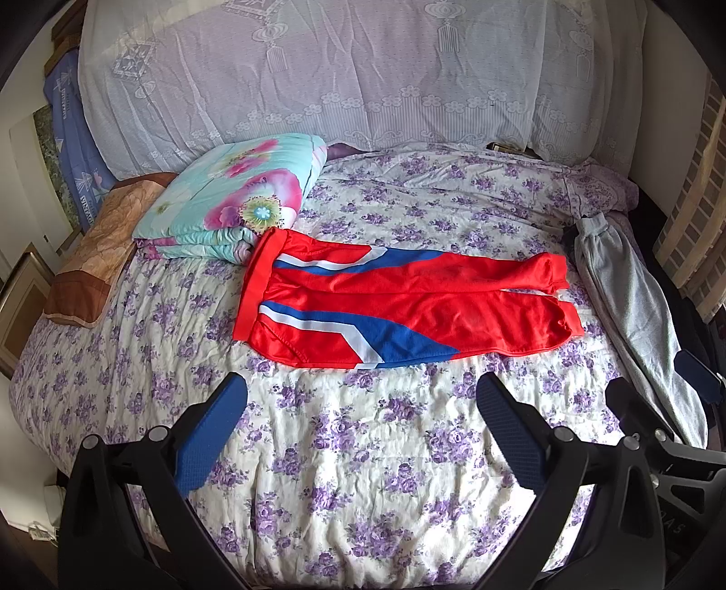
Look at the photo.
Query: The surface at (514, 133) and the surface at (577, 350): which of them is farther from the lens?
Result: surface at (514, 133)
Query: Okay, the surface at (334, 363) versus the surface at (378, 521): which one's closer to the camera?
Result: surface at (378, 521)
Query: Camera-to-surface at (389, 395) range? Measure in centimeters. A rough figure will do. Just the number.
Result: 38
Query: The surface at (525, 456): more than 10 cm from the lens or not?
Result: no
